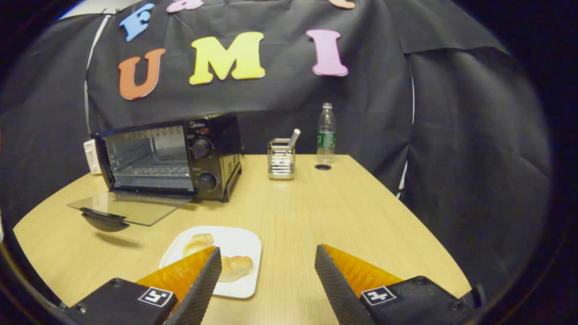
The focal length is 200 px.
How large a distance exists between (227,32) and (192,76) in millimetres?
317

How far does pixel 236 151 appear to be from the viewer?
512 mm

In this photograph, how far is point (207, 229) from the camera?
0.913ft

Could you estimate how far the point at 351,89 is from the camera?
0.80m

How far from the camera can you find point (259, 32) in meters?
0.71

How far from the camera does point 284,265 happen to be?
0.22 m

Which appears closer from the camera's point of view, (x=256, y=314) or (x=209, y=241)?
(x=256, y=314)

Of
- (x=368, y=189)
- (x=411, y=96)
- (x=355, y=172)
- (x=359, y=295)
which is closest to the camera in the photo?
(x=359, y=295)

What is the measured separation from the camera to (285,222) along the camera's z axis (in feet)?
1.08

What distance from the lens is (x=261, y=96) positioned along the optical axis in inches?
31.62

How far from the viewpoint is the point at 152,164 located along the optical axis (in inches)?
18.02

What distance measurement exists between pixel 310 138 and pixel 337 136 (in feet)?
0.41

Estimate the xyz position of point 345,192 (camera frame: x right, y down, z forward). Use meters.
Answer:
(0.140, 0.082, 0.450)

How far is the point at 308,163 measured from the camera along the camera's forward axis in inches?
26.19

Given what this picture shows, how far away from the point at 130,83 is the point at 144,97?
172 mm

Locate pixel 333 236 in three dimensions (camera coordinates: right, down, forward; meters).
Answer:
(0.077, 0.137, 0.291)

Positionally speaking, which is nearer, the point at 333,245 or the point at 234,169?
the point at 333,245

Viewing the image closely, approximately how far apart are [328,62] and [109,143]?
2.958 feet

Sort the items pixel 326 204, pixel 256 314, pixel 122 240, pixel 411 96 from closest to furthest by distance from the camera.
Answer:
1. pixel 256 314
2. pixel 122 240
3. pixel 326 204
4. pixel 411 96

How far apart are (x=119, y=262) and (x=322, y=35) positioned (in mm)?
1127

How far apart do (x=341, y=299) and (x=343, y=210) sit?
1.013ft

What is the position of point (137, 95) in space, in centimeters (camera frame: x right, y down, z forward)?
(-78.8, -43.1, 72.0)

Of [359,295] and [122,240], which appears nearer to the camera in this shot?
[359,295]
